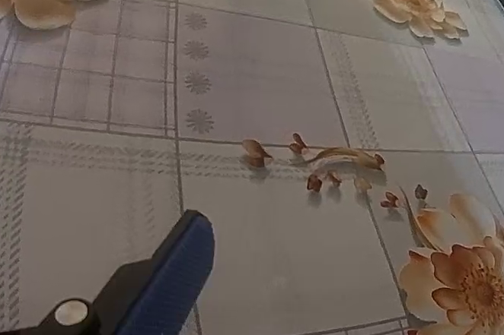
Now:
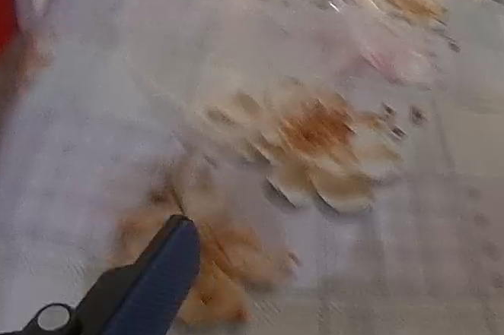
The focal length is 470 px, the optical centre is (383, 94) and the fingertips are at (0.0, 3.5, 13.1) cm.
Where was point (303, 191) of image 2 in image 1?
[1, 11]
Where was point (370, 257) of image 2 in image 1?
[49, 77]
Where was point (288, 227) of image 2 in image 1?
out of view
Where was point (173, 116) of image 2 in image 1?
out of view
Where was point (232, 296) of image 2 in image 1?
out of view
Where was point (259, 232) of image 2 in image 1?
out of view
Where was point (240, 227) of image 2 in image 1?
out of view
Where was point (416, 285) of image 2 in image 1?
[94, 111]
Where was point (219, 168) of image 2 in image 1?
out of view
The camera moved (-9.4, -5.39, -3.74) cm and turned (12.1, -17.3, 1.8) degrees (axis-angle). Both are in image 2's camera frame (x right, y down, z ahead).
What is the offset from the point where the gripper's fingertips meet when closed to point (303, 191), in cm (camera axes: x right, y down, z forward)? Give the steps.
In image 1: (1, 11)
Lens distortion: too large to triangulate
Estimated depth: about 28.4 cm
Right of the camera: about -5.0 cm
Down from the camera: about 6.1 cm
From the fingertips = (right, down, depth) - fingertips = (-5.0, 6.1, 28.4) - (0.0, 3.5, 13.1) = (-5.0, 2.6, 15.3) cm
Between the fingers? no
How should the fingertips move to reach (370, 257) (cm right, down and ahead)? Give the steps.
In image 1: (49, 77)
Lens distortion: too large to triangulate
Estimated depth: about 26.1 cm
Right of the camera: about -0.8 cm
Down from the camera: about 9.5 cm
From the fingertips = (right, down, depth) - fingertips = (-0.8, 9.5, 26.1) - (0.0, 3.5, 13.1) = (-0.8, 6.0, 13.0) cm
Between the fingers? no
